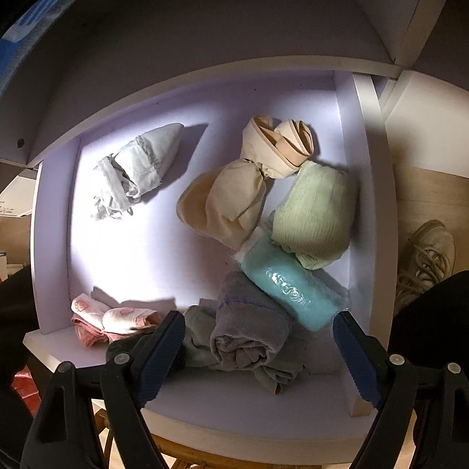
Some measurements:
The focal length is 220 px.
Q: Would moving the shoe a bit to the right, as the camera sees it, bring it sideways closer to the pale green roll?
A: no
Q: Of the pale green roll and the shoe, how many sit further left in the photo than the shoe: one or none?
A: one
Q: If the camera fired its flash, would the pale green roll catch less of that light than the shoe?
A: no
Q: If you set aside whichever of the pale green roll and the shoe is farther from the camera, is the shoe what remains?
A: no
